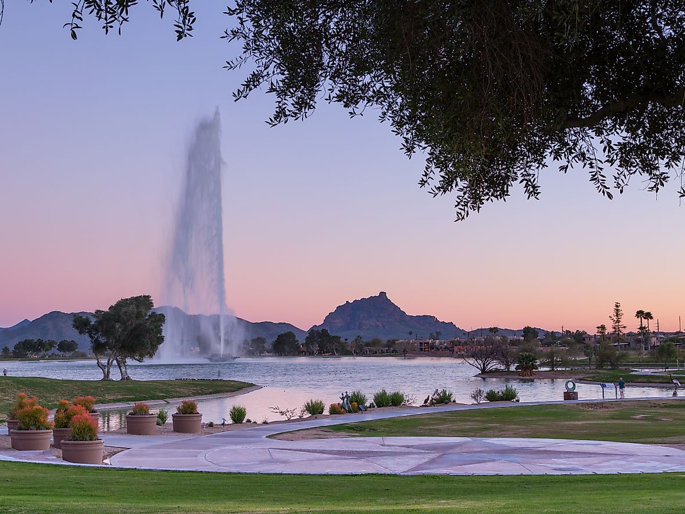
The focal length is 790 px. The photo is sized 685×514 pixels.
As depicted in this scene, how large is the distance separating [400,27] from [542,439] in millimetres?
20253

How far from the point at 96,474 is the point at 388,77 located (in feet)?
37.1

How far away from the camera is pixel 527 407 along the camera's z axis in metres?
38.5

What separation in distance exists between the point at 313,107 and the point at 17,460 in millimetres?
13365

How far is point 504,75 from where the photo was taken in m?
6.94

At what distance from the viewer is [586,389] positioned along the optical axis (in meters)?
73.0

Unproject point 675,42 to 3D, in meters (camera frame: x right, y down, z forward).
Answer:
(3.25, -2.09, 7.70)

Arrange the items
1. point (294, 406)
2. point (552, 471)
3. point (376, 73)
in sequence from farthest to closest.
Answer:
point (294, 406)
point (552, 471)
point (376, 73)

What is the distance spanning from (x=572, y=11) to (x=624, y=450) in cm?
1852

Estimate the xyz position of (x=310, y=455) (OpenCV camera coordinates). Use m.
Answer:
(-0.84, 5.21, 20.79)

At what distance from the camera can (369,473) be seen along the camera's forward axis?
1712 cm

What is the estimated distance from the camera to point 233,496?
43.6 ft

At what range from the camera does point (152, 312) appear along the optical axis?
78.1 m

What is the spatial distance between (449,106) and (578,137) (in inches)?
84.0

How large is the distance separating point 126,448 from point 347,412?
618 inches

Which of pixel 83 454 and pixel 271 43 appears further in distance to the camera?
pixel 83 454

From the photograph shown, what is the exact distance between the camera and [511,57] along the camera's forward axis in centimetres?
684

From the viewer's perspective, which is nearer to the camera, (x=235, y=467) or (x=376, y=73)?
(x=376, y=73)

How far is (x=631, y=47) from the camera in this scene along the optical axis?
24.3 feet

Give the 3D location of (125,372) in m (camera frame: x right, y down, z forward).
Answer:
(-21.53, 11.46, 78.73)

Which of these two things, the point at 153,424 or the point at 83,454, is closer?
the point at 83,454

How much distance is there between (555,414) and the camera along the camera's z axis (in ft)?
115

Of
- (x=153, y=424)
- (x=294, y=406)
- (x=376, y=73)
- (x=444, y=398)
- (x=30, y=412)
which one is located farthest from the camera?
(x=294, y=406)
